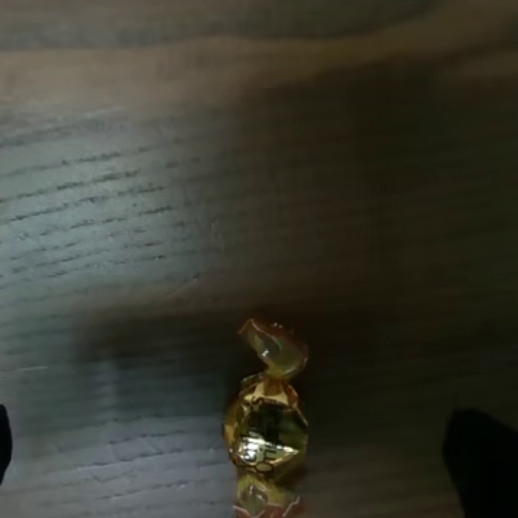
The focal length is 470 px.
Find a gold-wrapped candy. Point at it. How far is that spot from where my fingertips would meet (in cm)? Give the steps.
Where the fingertips would meet: at (233, 408), depth ≈ 9.9 cm
Gold-wrapped candy: at (265, 417), depth ≈ 11.3 cm
Ahead = object depth − fingertip depth = 11.3 − 9.9 = 1.4 cm
Right of the fingertips ≈ 0.8 cm
Down from the fingertips ≈ 0.6 cm
Distance = √(ahead² + right² + down²) = √(1.4² + 0.8² + 0.6²) = 1.7 cm
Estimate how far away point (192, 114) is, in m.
0.114
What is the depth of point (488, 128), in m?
0.117
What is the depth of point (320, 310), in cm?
12.3
